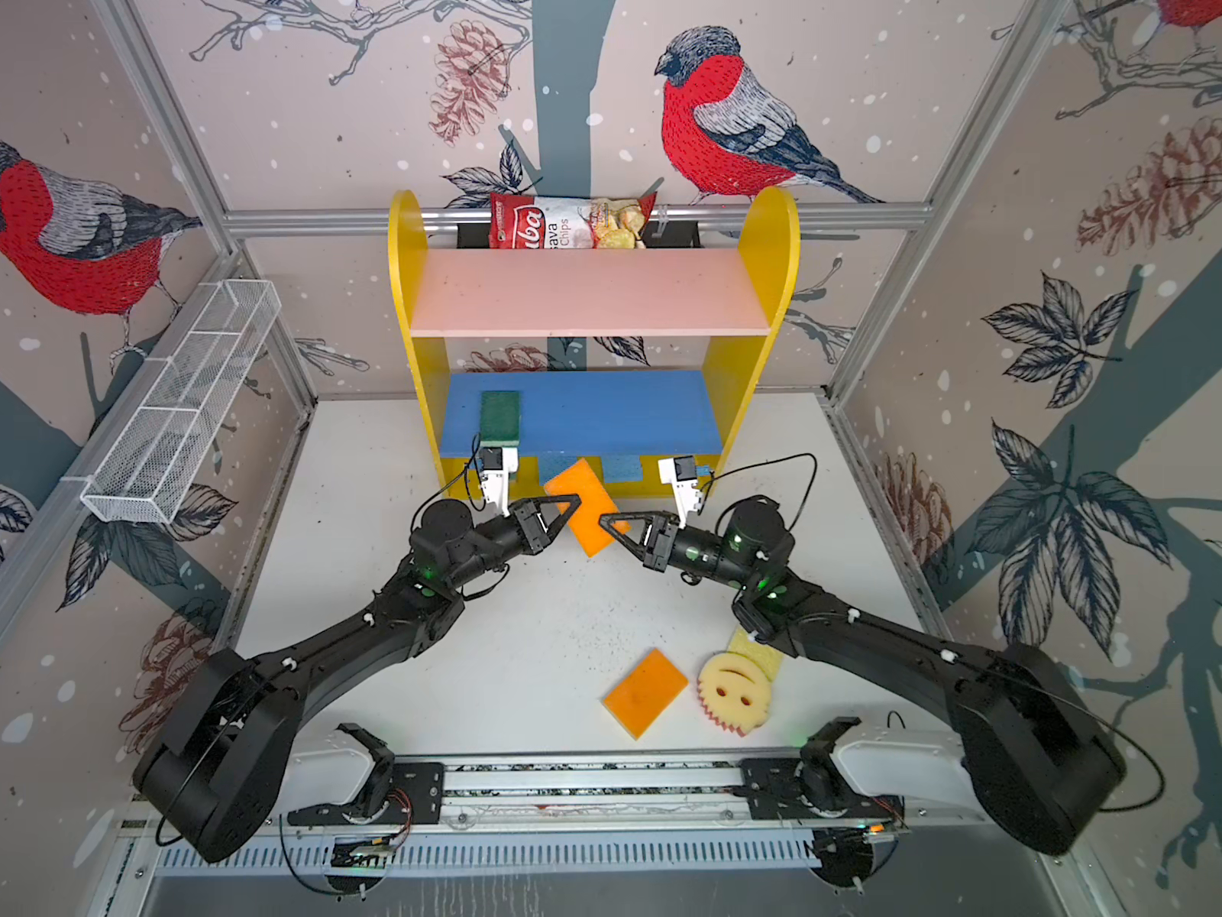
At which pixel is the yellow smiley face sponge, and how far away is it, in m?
(735, 690), 0.809 m
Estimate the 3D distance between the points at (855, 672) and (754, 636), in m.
0.106
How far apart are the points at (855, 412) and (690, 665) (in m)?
0.750
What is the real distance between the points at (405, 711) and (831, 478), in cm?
88.4
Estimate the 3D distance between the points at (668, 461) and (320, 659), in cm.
45.3
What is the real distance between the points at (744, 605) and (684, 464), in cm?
18.1
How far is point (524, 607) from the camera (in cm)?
92.4
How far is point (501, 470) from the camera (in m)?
0.710
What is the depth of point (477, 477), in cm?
70.9
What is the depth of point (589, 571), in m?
0.963
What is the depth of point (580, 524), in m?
0.743
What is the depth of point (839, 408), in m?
1.275
